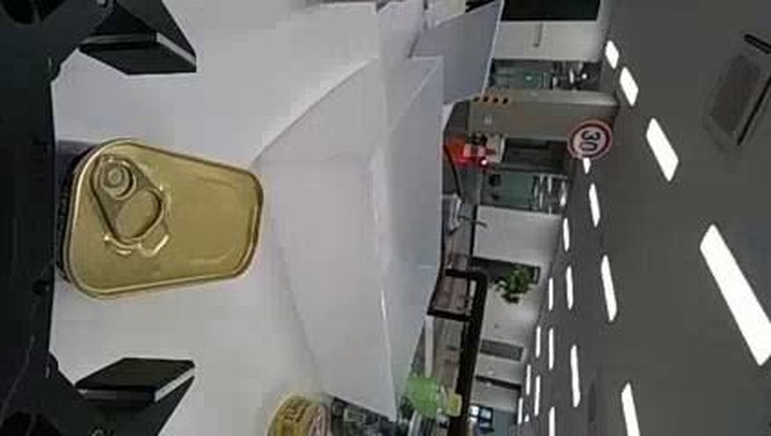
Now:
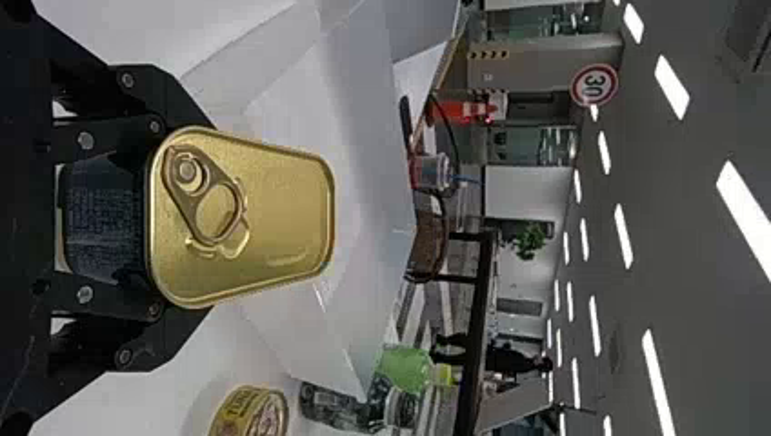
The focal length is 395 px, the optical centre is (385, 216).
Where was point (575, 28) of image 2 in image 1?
[573, 83]
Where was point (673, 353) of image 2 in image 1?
[652, 410]
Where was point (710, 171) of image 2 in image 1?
[695, 234]
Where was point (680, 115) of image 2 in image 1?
[669, 176]
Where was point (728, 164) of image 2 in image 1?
[712, 228]
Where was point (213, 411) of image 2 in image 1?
[272, 415]
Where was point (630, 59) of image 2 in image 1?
[623, 119]
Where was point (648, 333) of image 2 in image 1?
[628, 387]
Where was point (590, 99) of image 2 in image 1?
[585, 152]
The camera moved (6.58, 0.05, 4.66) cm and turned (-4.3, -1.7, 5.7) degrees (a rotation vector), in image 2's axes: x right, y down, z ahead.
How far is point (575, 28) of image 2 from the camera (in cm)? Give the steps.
In image 1: (573, 83)
Lens distortion: small
Without the rotation = (573, 83) rotated by (4.3, 1.7, -5.7) degrees = (577, 27)
Parallax in x = 577 - 575 = 2 px, too small to triangulate
Estimated depth ~ 809.3 cm
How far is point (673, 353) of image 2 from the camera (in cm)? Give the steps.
In image 1: (652, 410)
Lens distortion: small
Without the rotation = (652, 410) rotated by (4.3, 1.7, -5.7) degrees = (677, 351)
Parallax in x = 677 - 673 = 4 px, too small to triangulate
Estimated depth ~ 380.9 cm
